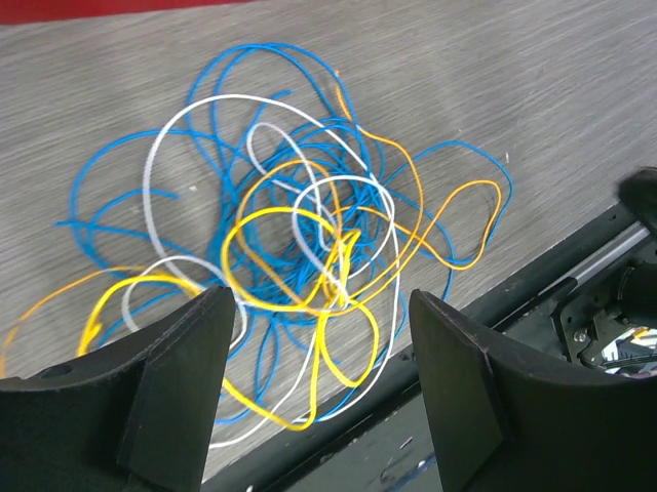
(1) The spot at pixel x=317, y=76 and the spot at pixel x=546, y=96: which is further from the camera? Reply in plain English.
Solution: the spot at pixel x=546, y=96
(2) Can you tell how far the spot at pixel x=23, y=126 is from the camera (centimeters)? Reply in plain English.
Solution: 20.3 cm.
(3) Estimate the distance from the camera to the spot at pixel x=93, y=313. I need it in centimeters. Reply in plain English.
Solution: Estimated at 20.6 cm.
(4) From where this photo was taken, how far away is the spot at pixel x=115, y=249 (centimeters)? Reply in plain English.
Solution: It's 22.6 cm away.
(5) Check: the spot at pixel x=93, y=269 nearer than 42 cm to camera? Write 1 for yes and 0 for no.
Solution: 1
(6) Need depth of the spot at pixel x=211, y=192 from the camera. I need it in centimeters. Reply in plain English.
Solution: Looks like 24.3 cm.
